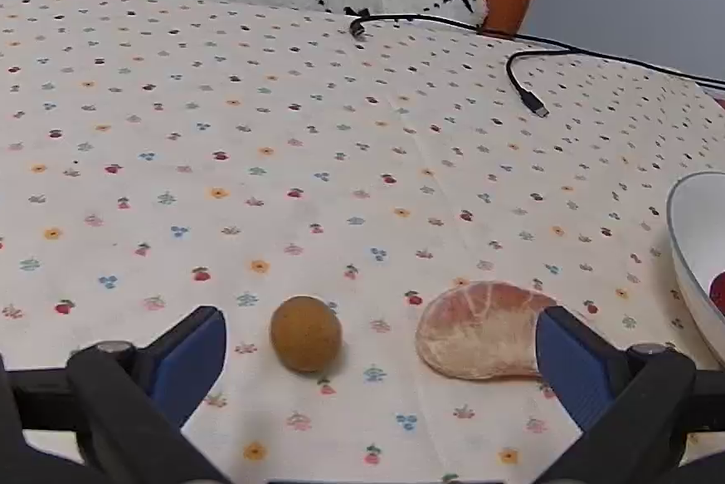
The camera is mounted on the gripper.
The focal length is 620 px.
Looking at the white plate and the small brown fruit at (304, 333), the one further back is the white plate.
distance from the white plate at (723, 220) to the small brown fruit at (304, 333) is roughly 26.8 centimetres
A grasp on the small brown fruit at (304, 333) requires a jaw opening of about 2.4 centimetres.
